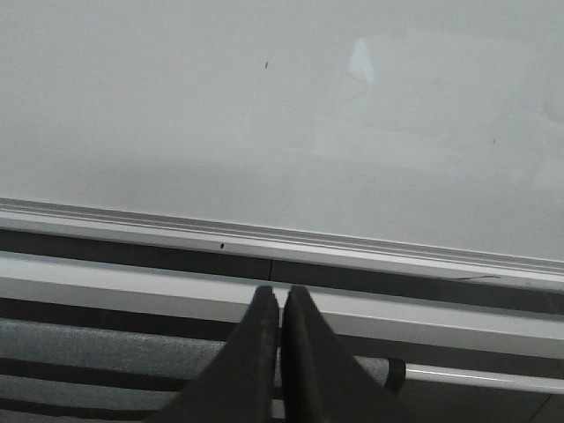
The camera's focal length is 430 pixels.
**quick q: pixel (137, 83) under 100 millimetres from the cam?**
no

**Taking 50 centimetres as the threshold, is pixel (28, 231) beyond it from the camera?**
no

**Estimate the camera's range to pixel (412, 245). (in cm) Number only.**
20.5

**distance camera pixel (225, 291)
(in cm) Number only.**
23.1

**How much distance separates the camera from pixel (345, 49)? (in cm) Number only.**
15.5

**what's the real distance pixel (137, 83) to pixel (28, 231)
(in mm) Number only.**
102

